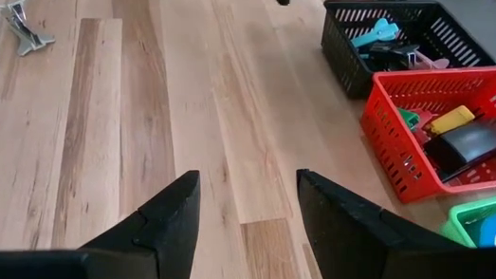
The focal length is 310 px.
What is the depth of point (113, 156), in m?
0.252
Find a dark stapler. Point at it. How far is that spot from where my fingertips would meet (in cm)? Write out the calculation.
Where the fingertips would meet: at (254, 182), depth ≈ 10.9 cm
Dark stapler: at (465, 143), depth ≈ 23.0 cm
Ahead = object depth − fingertip depth = 23.0 − 10.9 = 12.1 cm
Right of the fingertips ≈ 17.1 cm
Down from the fingertips ≈ -0.8 cm
Straight-line distance = √(ahead² + right² + down²) = √(12.1² + 17.1² + (-0.8)²) = 21.0 cm
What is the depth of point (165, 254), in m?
0.065
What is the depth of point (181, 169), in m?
0.253
